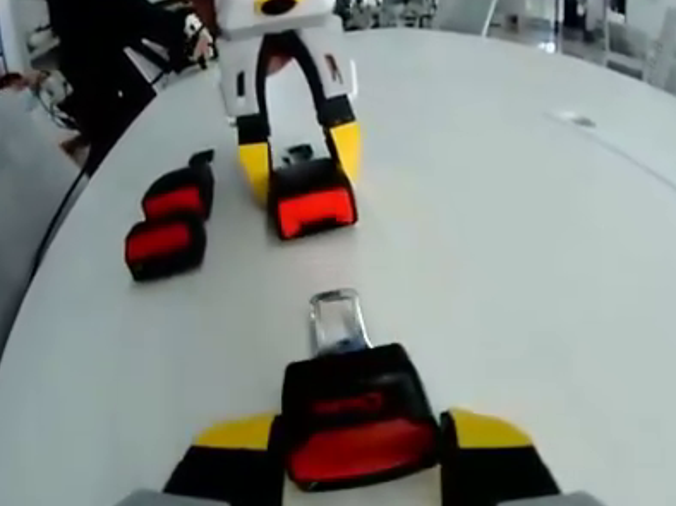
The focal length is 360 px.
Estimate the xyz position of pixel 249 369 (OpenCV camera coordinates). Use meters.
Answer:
(-0.040, 0.052, 0.152)

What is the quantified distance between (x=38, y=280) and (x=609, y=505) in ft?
1.286

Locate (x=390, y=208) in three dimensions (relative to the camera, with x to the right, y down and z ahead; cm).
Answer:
(3.5, -3.0, 23.9)

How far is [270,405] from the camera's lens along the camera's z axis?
0.450 ft

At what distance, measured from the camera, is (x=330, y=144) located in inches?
9.80

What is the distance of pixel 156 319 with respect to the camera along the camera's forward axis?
0.600ft

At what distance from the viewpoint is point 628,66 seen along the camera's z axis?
181.4 cm

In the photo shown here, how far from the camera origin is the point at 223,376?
151mm

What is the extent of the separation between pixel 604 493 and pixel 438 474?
6.7 cm

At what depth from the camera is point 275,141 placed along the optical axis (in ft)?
1.210

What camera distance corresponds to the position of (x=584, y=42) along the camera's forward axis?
3.917 metres

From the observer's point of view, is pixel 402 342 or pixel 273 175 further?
pixel 273 175

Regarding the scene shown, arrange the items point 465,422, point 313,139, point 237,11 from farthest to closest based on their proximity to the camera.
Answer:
1. point 313,139
2. point 237,11
3. point 465,422

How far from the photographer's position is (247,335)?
0.554 feet

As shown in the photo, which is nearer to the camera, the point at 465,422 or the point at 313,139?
the point at 465,422

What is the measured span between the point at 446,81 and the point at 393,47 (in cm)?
48.3

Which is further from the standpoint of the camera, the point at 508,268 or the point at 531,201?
the point at 531,201

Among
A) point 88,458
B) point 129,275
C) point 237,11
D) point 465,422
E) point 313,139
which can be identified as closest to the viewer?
point 465,422

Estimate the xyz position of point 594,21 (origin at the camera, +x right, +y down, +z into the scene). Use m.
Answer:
(3.920, -3.627, 3.685)

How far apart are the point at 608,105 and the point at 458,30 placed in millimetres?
1121

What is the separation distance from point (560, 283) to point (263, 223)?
18.9 centimetres

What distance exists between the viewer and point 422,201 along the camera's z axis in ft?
0.794

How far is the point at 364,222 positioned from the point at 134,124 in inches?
23.80
